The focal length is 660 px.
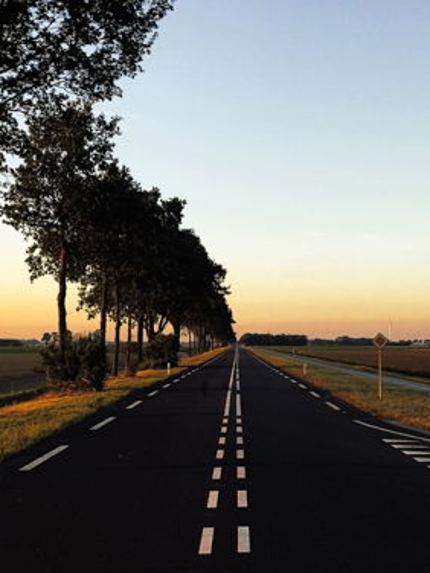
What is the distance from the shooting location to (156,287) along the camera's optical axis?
163 feet

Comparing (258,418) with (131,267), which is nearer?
(258,418)

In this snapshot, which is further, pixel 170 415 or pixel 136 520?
pixel 170 415

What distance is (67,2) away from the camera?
18.4 metres

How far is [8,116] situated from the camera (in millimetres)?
19439

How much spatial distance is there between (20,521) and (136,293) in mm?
43415

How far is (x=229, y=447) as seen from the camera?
13.6 m

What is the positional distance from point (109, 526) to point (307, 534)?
2.28m

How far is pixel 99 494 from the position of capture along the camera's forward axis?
9.20 m

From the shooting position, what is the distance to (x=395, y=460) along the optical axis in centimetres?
1210

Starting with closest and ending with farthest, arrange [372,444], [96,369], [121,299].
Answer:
1. [372,444]
2. [96,369]
3. [121,299]

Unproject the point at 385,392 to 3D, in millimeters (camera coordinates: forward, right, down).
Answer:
(29215, 7638, 4781)

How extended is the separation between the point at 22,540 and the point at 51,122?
1661cm

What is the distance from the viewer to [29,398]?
3068cm

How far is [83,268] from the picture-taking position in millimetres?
36104

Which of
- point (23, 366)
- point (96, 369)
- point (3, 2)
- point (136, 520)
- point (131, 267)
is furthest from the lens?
point (23, 366)

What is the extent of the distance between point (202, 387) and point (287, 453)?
757 inches

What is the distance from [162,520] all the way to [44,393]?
918 inches

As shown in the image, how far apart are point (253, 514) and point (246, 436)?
7.15 metres

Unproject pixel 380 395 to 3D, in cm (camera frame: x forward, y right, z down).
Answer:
(2581, 657, 434)

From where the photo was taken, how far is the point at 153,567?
242 inches

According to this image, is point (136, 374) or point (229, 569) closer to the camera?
point (229, 569)

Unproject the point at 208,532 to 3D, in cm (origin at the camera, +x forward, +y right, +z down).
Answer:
(730, -7, 277)
